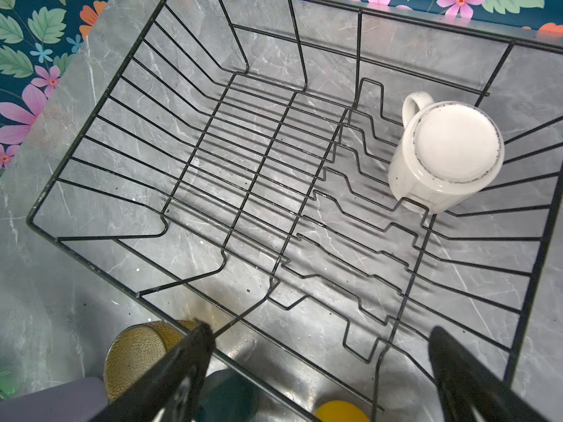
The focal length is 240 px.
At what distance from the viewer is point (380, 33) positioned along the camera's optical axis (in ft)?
1.114

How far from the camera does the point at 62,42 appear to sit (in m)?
0.586

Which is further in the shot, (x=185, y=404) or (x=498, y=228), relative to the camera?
(x=498, y=228)

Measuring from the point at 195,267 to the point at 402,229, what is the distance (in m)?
0.285

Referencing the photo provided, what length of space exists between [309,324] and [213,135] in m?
0.281

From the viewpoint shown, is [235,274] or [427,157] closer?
[427,157]

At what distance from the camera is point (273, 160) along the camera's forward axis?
32.2 cm

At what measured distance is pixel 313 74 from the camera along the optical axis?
1.179 feet

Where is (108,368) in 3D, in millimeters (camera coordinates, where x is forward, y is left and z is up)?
(275, 172, -149)

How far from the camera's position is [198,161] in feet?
1.276

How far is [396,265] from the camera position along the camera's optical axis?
26.9 centimetres

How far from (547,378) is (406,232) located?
19.0 cm

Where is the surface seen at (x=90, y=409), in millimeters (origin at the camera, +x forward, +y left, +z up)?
(336, 228, -226)

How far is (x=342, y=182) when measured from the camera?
0.308 meters

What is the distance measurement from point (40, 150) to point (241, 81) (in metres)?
0.405

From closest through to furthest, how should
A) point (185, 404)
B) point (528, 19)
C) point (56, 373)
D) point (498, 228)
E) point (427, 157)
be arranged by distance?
point (185, 404) < point (427, 157) < point (498, 228) < point (528, 19) < point (56, 373)

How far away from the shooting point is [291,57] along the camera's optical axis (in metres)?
0.379

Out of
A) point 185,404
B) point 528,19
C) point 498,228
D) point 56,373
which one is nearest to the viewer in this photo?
point 185,404

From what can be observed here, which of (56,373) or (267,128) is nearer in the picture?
(267,128)

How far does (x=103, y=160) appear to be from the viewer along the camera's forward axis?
0.457 metres

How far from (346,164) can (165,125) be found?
314mm

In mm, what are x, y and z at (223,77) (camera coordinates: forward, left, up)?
(413, 95, 212)
